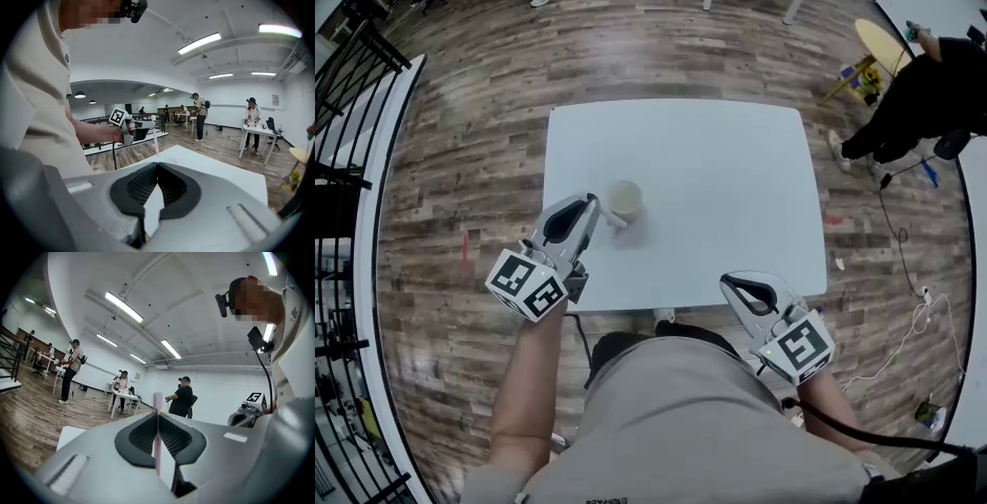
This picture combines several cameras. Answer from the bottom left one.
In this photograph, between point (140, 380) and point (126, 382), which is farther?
point (140, 380)

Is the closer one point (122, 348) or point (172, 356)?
point (172, 356)

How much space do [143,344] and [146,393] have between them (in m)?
3.638

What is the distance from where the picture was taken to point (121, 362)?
5257 millimetres

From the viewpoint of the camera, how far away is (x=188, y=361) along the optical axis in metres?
4.143

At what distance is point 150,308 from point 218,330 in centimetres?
264.5

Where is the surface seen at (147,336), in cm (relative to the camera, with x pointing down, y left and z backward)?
(-194.4, 41.7, -320.6)

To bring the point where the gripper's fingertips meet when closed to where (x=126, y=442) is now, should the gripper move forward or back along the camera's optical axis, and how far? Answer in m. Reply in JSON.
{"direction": "back", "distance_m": 0.064}

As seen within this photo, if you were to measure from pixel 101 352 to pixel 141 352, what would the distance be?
2.816 metres

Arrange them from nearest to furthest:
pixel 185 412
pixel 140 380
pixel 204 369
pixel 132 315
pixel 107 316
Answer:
pixel 185 412, pixel 132 315, pixel 107 316, pixel 204 369, pixel 140 380

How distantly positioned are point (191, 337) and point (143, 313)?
87.04 inches

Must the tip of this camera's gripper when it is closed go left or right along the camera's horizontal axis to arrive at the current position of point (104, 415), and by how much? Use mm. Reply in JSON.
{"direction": "left", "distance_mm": 1556}

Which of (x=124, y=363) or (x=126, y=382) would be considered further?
(x=124, y=363)

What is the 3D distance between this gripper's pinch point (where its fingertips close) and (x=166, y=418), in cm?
3.0

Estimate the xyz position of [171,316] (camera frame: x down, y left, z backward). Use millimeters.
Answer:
(-2212, -513, -2215)

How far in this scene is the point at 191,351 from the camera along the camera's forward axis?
3.690 metres

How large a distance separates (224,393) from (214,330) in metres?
2.659

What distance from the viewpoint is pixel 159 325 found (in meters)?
2.744

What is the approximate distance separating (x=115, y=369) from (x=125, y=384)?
3099 mm

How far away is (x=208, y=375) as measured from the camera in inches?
128.04

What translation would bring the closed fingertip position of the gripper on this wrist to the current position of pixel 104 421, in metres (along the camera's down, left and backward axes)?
(1.068, 1.313, -1.357)

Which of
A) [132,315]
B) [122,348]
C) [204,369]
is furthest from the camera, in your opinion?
[122,348]

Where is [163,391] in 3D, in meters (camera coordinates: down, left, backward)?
(0.958, -0.444, -4.755)

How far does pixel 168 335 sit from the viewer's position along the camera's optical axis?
10.262 feet

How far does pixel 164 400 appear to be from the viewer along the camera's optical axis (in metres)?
4.473

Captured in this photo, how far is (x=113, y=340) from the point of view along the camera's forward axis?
12.706 ft

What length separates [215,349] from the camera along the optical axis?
2961mm
